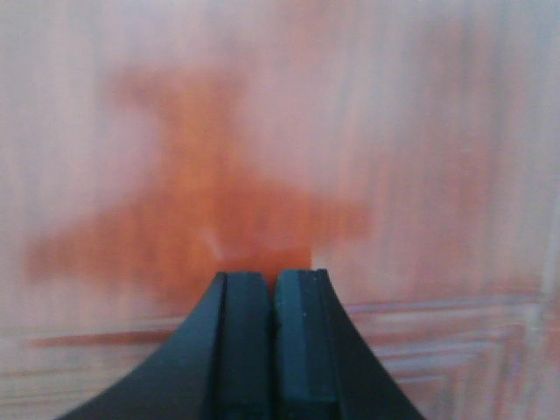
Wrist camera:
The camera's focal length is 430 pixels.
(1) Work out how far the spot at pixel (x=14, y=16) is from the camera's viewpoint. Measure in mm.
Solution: 104
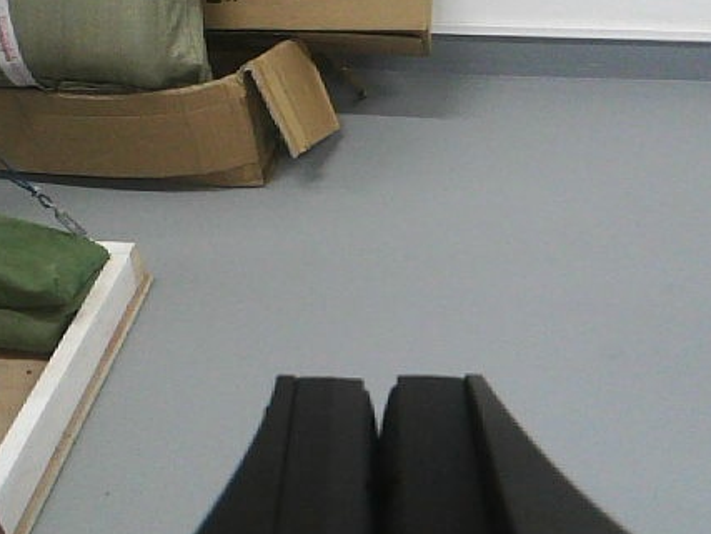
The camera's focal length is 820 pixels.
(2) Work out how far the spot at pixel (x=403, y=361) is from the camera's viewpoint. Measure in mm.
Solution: 1353
